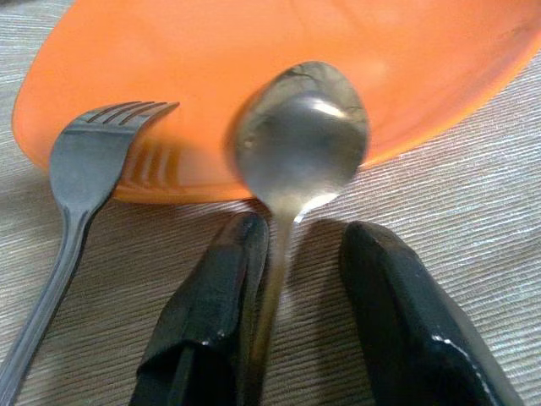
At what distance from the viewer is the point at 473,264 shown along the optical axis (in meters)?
0.09

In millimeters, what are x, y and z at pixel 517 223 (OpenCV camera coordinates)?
(71, 5, 100)

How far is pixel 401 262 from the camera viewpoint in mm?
72

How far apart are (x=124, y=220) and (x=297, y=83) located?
0.07 m

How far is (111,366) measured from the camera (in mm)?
89

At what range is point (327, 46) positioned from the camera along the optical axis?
0.497 ft

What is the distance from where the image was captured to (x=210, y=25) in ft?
0.58

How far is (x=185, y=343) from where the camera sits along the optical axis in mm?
59

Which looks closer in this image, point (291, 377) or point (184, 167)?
point (291, 377)

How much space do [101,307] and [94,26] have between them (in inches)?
6.29

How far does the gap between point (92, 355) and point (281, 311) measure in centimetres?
5.2

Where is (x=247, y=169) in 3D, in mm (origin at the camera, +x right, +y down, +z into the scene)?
(-9, -11, 111)

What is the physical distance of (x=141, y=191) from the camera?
0.361 ft

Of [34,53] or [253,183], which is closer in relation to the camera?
[253,183]

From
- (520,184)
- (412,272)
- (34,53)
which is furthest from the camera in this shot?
(34,53)

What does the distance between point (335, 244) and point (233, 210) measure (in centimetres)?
3.4

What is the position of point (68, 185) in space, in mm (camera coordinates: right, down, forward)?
(-64, -6, 107)

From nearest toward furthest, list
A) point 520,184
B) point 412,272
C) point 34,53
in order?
1. point 412,272
2. point 520,184
3. point 34,53

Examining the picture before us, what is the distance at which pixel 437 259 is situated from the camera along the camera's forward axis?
9.7cm

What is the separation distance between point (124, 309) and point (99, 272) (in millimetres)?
17

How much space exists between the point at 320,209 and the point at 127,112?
81mm

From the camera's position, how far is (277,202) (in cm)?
10.7

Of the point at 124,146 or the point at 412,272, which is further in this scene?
the point at 124,146
